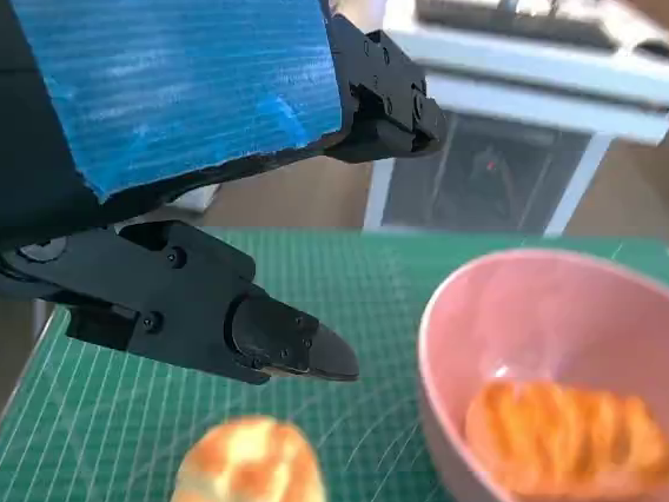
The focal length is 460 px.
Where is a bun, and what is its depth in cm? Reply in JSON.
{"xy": [245, 495], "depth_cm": 20.4}
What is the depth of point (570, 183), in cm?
141.1
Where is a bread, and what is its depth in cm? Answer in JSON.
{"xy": [568, 440], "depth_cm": 23.8}
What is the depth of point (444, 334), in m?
0.259
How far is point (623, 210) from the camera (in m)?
2.137
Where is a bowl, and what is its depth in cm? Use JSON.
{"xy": [496, 324], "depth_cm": 29.9}
